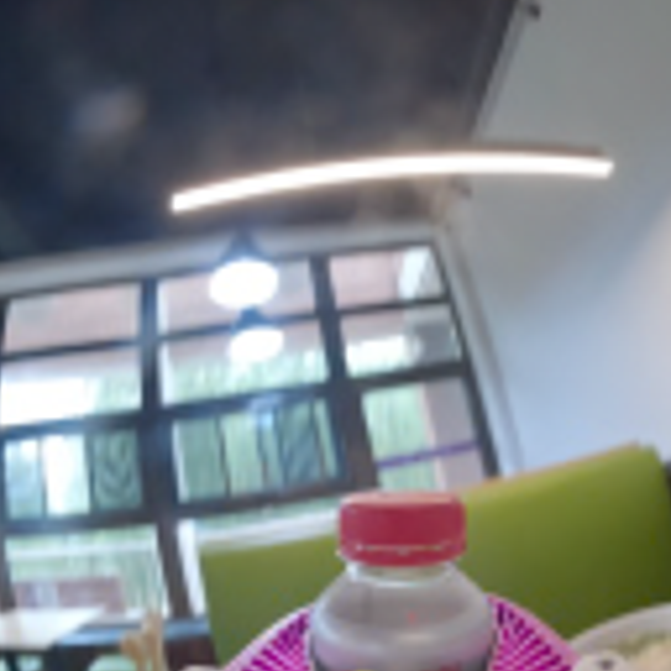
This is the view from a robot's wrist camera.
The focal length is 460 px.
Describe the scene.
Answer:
This is a tilted, blurry view of an indoor space with a dark ceiling, a long glowing light and large paned windows. A capped bottle stands in the foreground in front of a purple-pink item with a slatted pattern. Behind it is a green seat back or panel, with a pale wall on the right.
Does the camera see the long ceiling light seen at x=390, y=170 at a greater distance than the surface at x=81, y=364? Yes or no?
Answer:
no
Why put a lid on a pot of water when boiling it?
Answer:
The lid traps heat, so the water boils faster.
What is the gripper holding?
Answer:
Nothing visible; no gripper in view
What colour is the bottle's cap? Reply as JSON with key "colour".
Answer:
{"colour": "red"}
